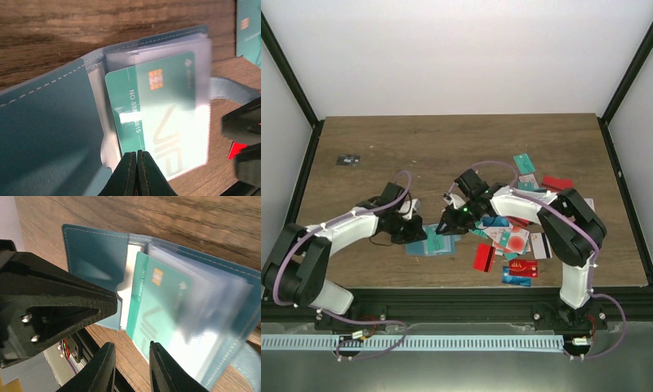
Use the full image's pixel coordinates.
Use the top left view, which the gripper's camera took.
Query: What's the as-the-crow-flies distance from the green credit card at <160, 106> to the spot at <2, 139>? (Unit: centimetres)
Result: Estimated: 7.7 centimeters.
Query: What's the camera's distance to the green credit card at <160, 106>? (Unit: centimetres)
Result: Looks like 11.1 centimeters.
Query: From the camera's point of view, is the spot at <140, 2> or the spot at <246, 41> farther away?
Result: The spot at <246, 41> is deeper.
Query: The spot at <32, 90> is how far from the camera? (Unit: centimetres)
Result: Looks like 7.3 centimeters.
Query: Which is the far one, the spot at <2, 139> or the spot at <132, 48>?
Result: the spot at <132, 48>
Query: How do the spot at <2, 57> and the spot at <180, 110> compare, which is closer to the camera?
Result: It's the spot at <2, 57>.
